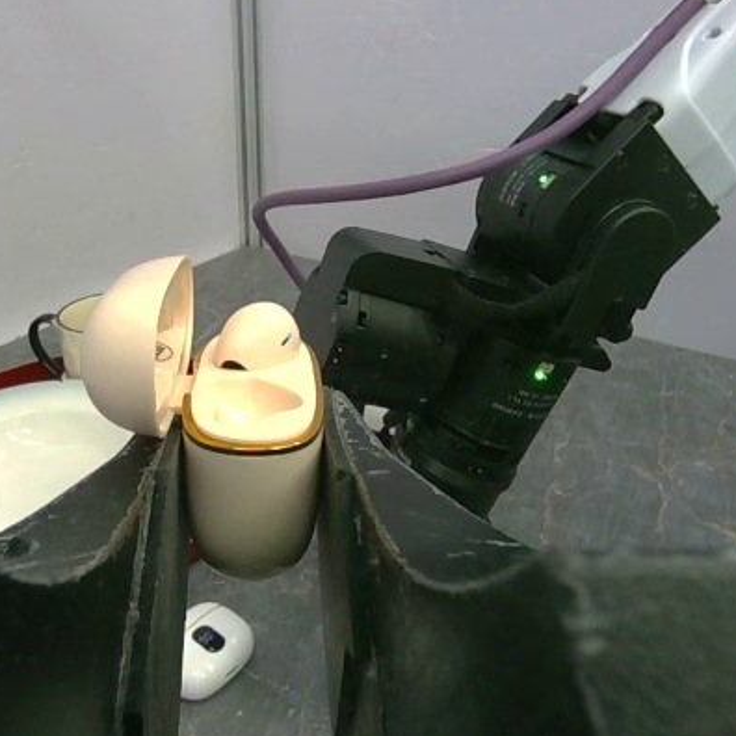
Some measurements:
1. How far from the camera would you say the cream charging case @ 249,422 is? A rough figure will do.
About 4 inches.
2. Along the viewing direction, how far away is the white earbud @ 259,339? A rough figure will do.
I'd estimate 5 inches.
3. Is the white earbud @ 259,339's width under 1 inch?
Yes
